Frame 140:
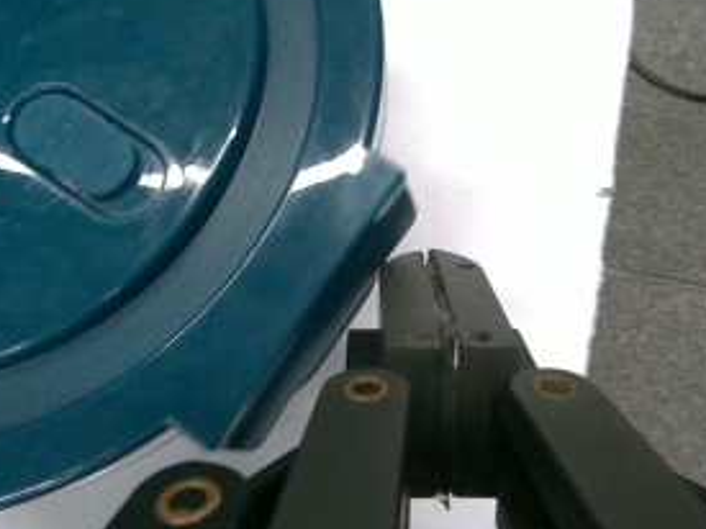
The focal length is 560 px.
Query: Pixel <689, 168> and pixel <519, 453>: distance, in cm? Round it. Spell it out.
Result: eighty-eight centimetres
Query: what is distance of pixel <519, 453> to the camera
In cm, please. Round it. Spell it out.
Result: seven centimetres
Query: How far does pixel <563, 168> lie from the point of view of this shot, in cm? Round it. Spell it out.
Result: sixteen centimetres
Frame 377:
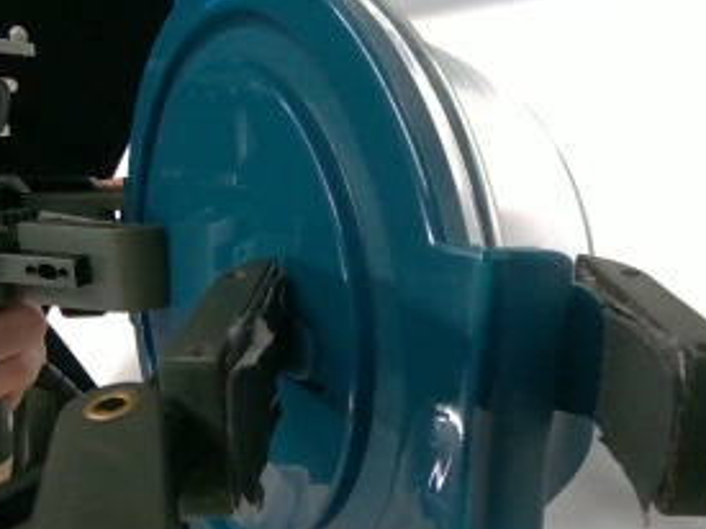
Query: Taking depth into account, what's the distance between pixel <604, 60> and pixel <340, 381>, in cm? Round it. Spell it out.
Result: fifteen centimetres
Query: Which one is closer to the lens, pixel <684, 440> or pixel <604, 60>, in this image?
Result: pixel <684, 440>
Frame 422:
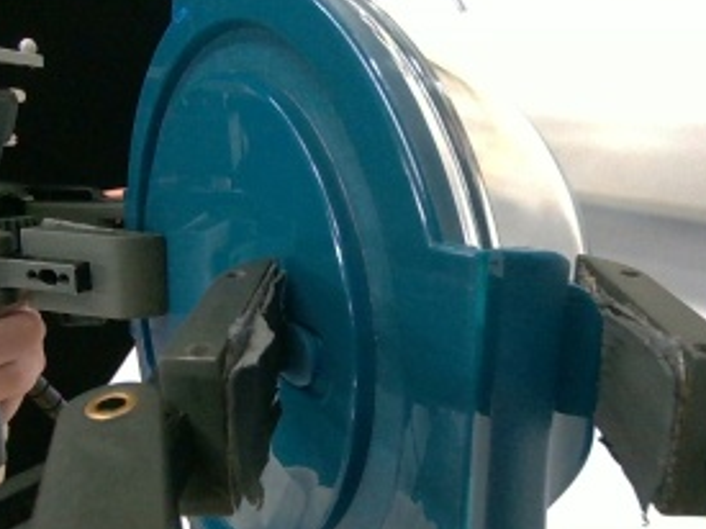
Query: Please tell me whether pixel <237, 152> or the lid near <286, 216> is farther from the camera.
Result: pixel <237, 152>
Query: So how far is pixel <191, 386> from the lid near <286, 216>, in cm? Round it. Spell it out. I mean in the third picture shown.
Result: four centimetres
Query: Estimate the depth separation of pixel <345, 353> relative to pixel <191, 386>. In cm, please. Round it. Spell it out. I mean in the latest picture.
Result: two centimetres
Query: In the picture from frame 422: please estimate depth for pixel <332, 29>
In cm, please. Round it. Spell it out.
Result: nine centimetres
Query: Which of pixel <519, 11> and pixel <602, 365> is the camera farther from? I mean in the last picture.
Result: pixel <519, 11>
